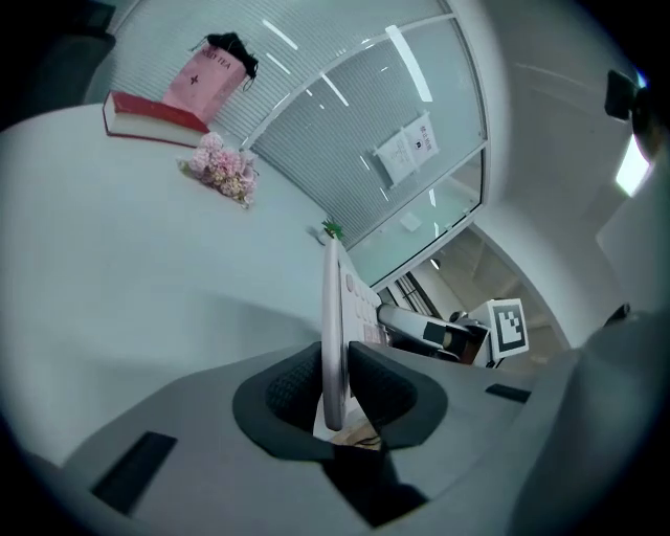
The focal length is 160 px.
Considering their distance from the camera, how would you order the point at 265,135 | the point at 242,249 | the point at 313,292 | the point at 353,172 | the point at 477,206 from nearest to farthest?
the point at 242,249 → the point at 313,292 → the point at 265,135 → the point at 353,172 → the point at 477,206

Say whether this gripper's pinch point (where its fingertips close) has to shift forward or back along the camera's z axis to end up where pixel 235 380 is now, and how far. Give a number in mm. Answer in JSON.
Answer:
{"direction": "back", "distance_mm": 55}

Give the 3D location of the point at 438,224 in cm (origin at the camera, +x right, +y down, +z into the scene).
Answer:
(140.8, -60.4, 191.2)

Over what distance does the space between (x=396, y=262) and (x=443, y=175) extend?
1260 mm

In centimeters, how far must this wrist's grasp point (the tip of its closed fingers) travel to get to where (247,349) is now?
12.1

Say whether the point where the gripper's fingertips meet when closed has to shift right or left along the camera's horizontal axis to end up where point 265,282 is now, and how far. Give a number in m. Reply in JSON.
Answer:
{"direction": "left", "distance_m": 0.121}

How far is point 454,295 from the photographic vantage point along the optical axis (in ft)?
13.068

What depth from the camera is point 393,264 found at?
7.066 ft

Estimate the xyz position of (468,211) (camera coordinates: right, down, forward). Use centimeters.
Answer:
(186.3, -79.3, 176.5)

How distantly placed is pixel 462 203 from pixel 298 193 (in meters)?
2.217

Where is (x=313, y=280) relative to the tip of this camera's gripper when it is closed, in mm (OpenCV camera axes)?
(-60, -26, 258)

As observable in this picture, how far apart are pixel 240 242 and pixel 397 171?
117.9 centimetres

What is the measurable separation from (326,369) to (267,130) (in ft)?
3.230

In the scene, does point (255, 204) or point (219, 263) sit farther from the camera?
point (255, 204)

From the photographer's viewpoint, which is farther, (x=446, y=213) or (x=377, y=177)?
(x=446, y=213)

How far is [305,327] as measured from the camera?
0.249m

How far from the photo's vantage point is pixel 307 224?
1.933ft

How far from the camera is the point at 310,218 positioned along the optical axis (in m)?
0.681

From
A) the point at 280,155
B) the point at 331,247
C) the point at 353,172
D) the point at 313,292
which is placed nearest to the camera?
the point at 331,247

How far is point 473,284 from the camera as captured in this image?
3.850 meters

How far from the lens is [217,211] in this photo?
23.8cm

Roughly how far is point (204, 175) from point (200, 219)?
114 millimetres

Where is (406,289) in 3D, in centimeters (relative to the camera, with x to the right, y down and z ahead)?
(123.2, 36.8, 259.1)

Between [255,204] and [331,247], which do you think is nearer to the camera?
[331,247]

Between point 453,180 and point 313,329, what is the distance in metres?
2.324

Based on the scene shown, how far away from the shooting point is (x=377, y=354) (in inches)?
3.39

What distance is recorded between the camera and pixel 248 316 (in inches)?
7.09
